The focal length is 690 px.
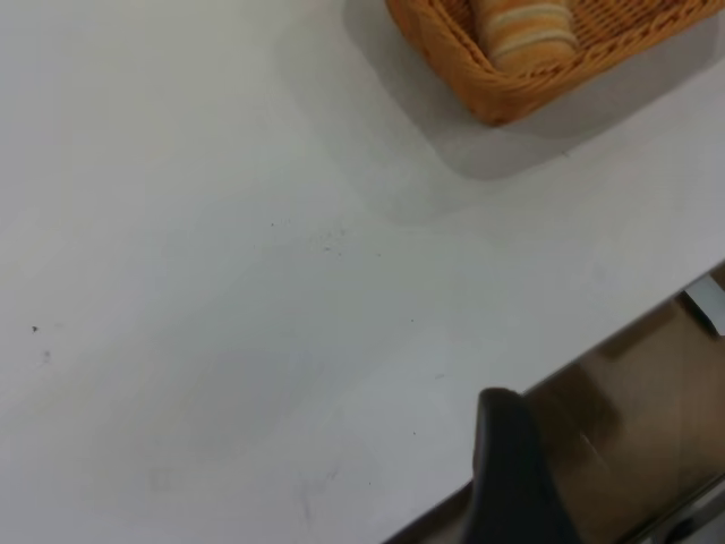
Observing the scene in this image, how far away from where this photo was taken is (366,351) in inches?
17.11

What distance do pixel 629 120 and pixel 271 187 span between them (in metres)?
0.257

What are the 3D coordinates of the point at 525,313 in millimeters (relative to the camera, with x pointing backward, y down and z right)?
(-442, 21, 98)

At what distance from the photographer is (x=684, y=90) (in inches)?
19.88

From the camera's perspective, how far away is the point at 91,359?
1.439ft

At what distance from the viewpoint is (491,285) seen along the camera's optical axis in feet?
1.477

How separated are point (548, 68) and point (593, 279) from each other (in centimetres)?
13.7

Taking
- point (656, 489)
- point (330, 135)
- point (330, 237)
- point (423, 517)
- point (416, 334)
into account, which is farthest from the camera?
point (656, 489)

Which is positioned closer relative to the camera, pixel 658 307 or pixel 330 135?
pixel 658 307

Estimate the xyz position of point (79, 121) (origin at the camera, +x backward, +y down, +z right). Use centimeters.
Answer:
(-50.8, -11.5, -21.1)

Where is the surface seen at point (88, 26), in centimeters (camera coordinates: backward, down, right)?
(-54.2, -19.7, -21.8)

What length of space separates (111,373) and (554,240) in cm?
29.6

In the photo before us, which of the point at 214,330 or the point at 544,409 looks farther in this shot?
the point at 544,409

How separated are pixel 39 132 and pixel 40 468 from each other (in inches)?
9.49

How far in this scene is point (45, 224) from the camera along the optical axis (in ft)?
1.564

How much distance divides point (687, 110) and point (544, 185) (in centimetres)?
12.1

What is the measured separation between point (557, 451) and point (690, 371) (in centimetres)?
29.9

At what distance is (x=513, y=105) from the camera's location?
43.3 cm

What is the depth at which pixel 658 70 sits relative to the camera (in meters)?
0.512

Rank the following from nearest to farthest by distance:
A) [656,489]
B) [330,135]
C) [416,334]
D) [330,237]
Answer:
[416,334]
[330,237]
[330,135]
[656,489]

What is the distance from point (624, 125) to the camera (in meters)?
0.495

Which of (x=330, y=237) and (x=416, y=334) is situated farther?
(x=330, y=237)

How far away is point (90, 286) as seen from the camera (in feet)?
1.503
